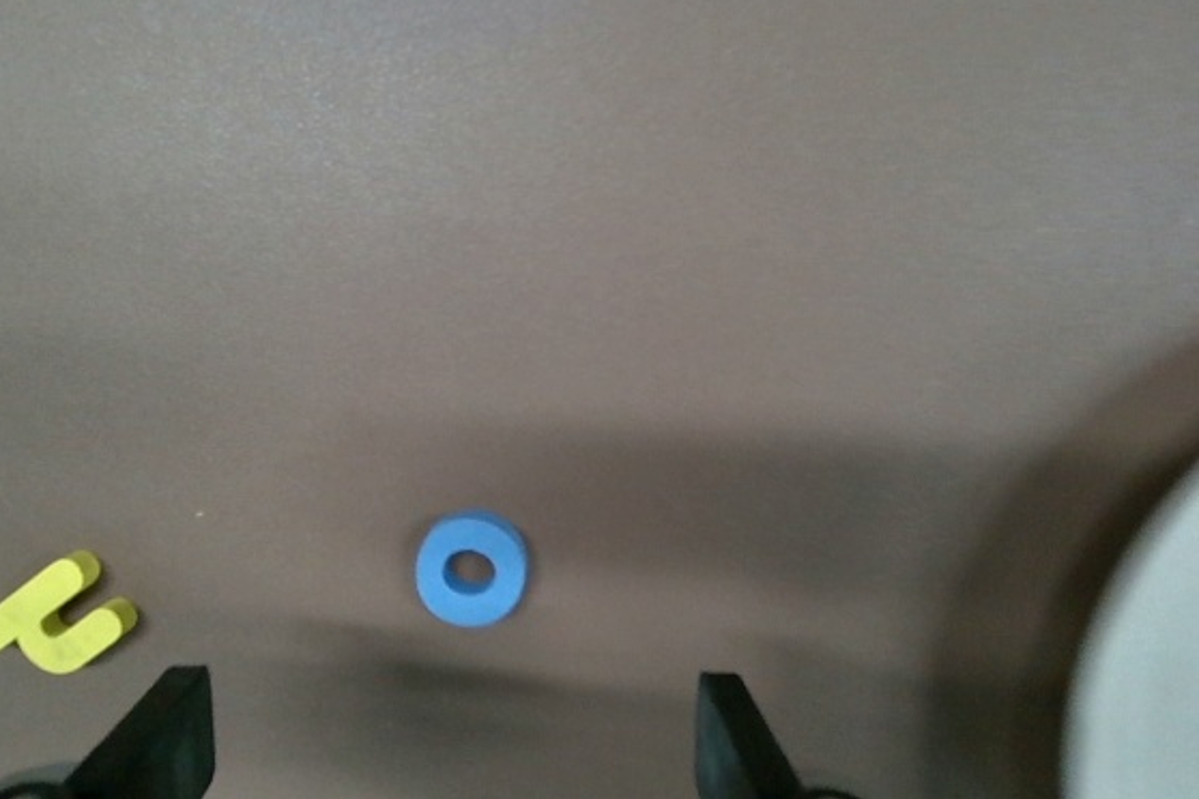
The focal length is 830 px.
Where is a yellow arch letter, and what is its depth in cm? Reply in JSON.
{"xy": [54, 615], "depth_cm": 19.8}
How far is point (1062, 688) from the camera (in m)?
0.19
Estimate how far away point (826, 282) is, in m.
0.18
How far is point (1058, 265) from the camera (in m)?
0.18
